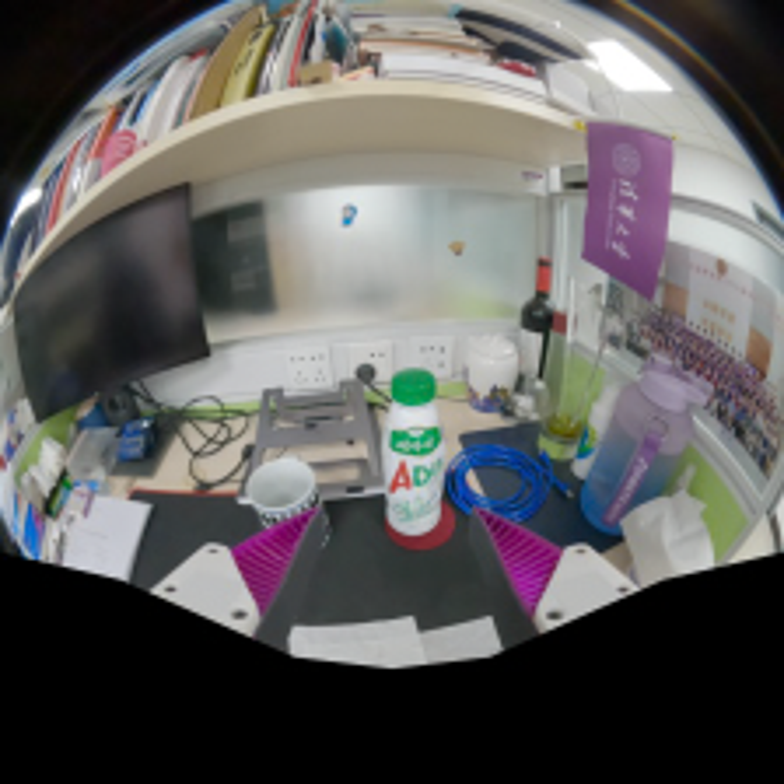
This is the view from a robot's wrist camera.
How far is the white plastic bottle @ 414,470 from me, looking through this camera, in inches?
10.8 in from the camera.
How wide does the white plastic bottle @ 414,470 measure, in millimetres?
That'd be about 55 mm.
